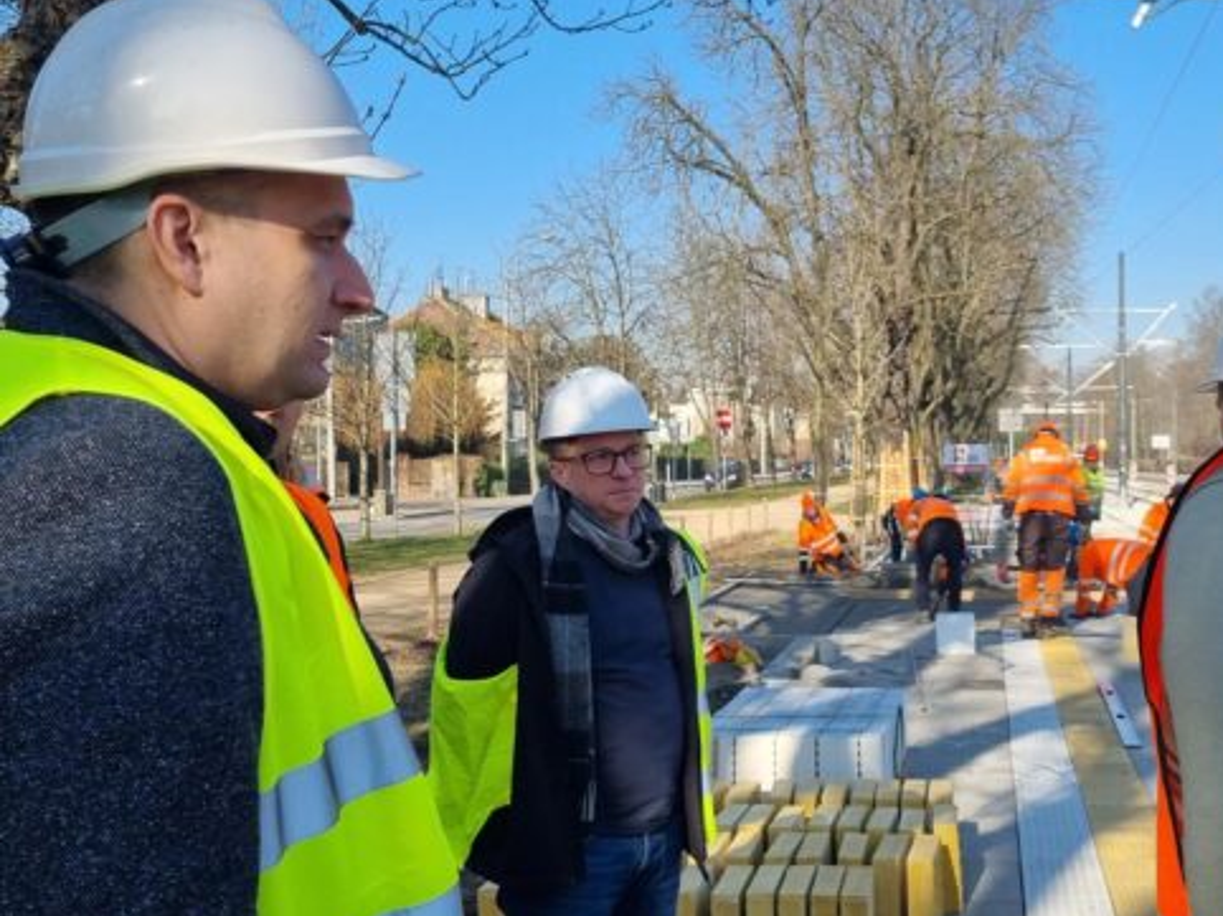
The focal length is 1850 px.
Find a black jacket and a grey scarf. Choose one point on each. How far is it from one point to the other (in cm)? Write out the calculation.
Black jacket: at (539, 737), depth ≈ 273.9 cm
Grey scarf: at (577, 610), depth ≈ 280.6 cm
Difference in the image plane ≈ 18.8 cm
Depth difference = 280.6 - 273.9 = 6.7 cm
Total distance = sqrt(difference in the image plane^2 + depth difference^2) = sqrt(18.8^2 + 6.7^2) = 20.0 cm
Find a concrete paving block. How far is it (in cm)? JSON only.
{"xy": [891, 894], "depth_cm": 389.6}
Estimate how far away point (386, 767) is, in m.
1.590
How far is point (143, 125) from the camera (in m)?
1.607
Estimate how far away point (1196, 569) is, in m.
1.472
